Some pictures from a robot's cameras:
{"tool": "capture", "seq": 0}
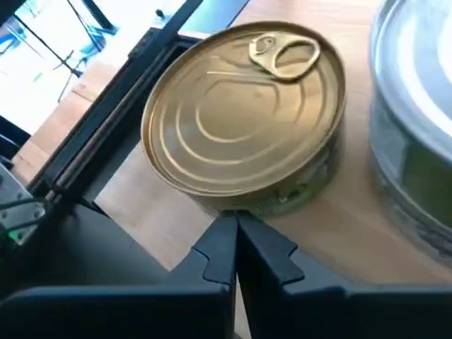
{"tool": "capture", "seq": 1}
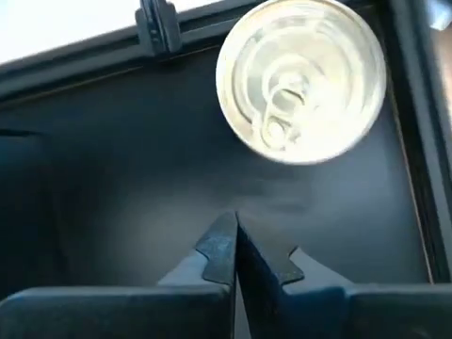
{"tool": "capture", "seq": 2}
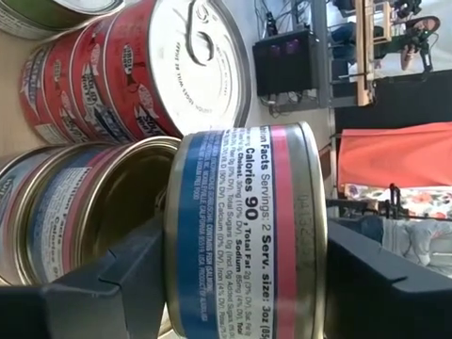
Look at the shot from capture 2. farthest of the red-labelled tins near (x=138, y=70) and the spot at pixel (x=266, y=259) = The red-labelled tins near (x=138, y=70).
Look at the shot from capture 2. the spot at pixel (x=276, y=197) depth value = 8.4 centimeters.
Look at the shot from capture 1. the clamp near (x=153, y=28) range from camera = 19.3 centimeters.
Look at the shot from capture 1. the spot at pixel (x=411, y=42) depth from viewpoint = 20.6 centimeters.
